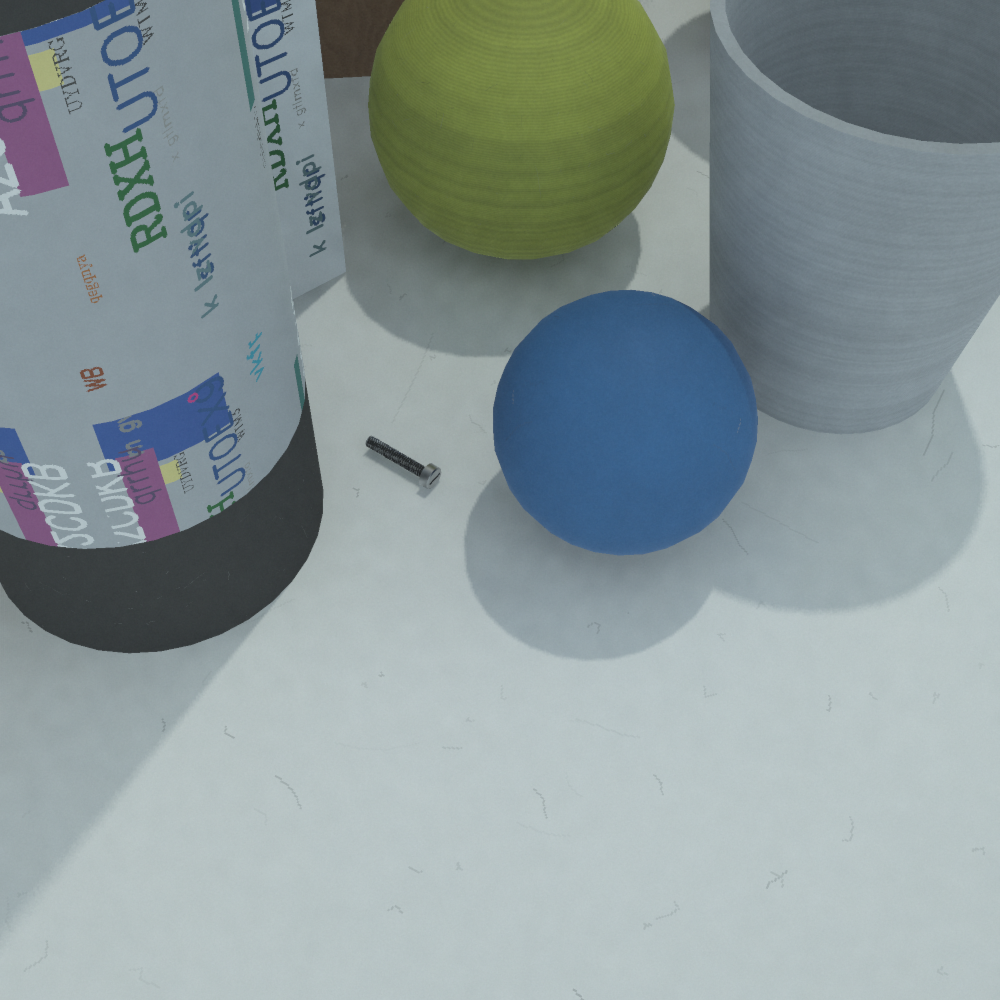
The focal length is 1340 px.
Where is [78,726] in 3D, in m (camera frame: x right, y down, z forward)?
(-0.087, 0.047, 0.277)

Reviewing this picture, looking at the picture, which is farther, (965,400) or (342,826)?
(965,400)

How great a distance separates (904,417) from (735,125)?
0.095m

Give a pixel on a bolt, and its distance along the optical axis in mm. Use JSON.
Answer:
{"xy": [406, 462], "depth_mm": 314}

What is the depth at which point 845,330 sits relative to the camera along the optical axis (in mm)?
290

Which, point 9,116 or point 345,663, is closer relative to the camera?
point 9,116

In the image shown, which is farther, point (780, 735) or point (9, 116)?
point (780, 735)

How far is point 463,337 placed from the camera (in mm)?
343

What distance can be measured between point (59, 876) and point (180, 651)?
0.052 meters

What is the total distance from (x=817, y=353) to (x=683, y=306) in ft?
0.129

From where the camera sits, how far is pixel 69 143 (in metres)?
0.184

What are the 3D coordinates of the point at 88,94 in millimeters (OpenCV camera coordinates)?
(-55, -54, 180)

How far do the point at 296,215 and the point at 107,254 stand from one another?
13.3cm

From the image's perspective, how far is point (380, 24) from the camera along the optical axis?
39.2cm

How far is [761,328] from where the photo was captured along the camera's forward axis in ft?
0.998

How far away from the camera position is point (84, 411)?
0.736 feet

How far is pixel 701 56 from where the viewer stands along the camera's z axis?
1.355 ft

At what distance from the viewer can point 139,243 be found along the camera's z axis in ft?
0.666
